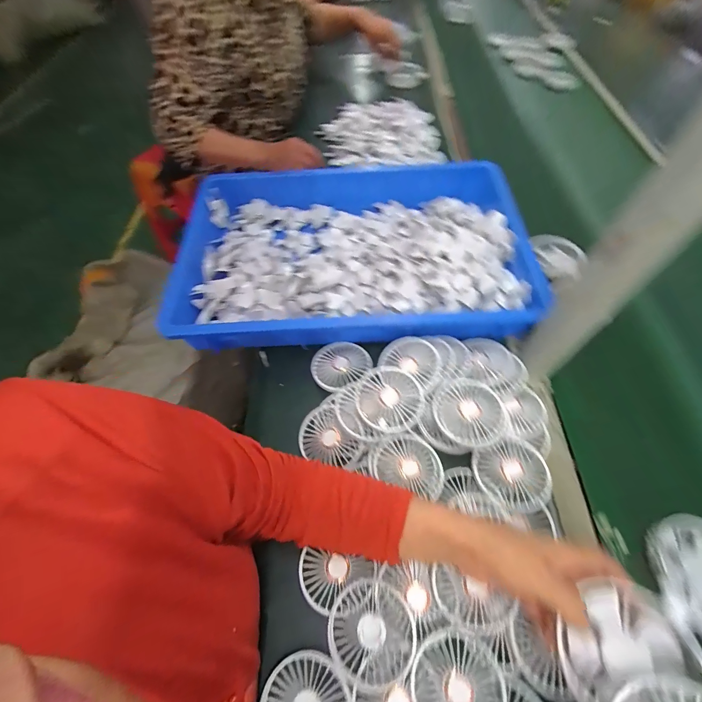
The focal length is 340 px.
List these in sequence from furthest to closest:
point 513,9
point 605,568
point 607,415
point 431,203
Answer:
point 513,9
point 431,203
point 607,415
point 605,568

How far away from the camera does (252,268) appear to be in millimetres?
587

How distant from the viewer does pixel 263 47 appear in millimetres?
773

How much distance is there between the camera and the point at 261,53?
0.764 m

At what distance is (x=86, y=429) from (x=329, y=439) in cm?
29.9

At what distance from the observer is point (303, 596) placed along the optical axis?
14.92 inches

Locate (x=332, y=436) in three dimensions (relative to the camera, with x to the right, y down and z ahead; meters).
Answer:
(-0.025, 0.114, 0.453)

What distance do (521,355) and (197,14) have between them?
87.6 centimetres

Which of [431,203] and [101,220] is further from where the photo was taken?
[101,220]

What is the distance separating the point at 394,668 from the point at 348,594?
7.7 cm

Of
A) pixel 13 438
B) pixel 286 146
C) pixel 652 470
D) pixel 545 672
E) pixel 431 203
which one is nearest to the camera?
pixel 13 438

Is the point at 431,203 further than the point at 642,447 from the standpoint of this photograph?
Yes

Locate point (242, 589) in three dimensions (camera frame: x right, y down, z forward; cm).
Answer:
(-8.9, 19.6, 27.8)

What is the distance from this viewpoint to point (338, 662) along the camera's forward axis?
0.343m

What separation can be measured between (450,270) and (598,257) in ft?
0.629

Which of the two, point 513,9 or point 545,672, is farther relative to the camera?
point 513,9

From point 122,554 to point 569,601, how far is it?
32.4 cm

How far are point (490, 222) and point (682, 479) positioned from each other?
441 millimetres

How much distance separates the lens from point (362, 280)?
57.0 centimetres

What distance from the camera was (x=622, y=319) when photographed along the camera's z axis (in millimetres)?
495

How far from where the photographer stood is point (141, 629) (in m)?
0.187

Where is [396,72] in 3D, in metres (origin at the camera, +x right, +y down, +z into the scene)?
(0.137, -0.839, 1.023)

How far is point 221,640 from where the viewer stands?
24.5cm
